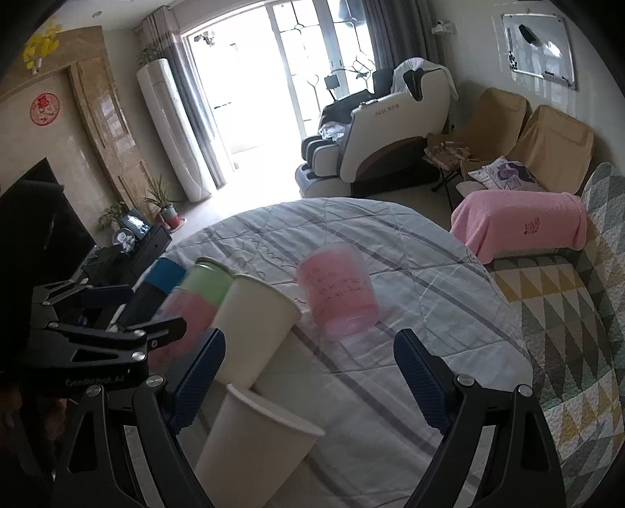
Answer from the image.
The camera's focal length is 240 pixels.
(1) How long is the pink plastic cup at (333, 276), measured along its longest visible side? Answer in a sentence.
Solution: The longest measurement of the pink plastic cup at (333, 276) is around 81 mm.
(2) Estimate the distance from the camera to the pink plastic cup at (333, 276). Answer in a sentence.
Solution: The photo places the pink plastic cup at (333, 276) at a depth of 196 mm.
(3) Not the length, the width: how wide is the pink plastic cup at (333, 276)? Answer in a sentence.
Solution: Width-wise, the pink plastic cup at (333, 276) comes in at 55 mm.
